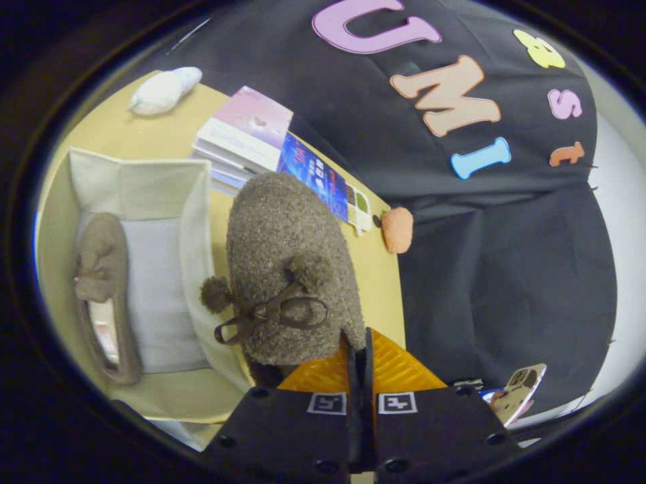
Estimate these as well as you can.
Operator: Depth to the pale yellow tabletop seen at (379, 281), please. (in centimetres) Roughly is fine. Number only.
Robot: 66
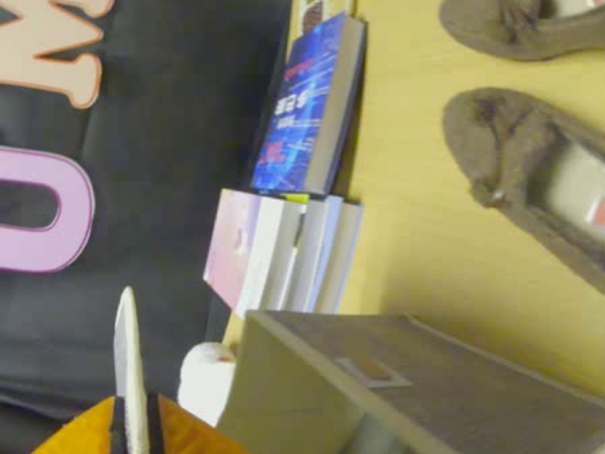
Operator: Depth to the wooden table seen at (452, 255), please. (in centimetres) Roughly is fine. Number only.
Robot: 38
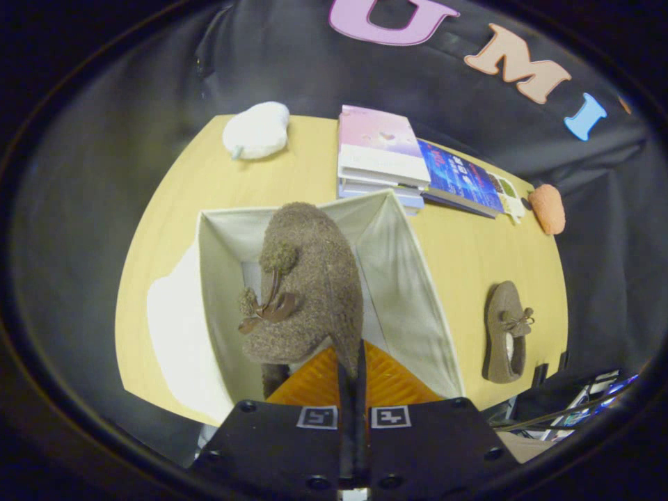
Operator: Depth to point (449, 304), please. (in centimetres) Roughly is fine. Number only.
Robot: 35
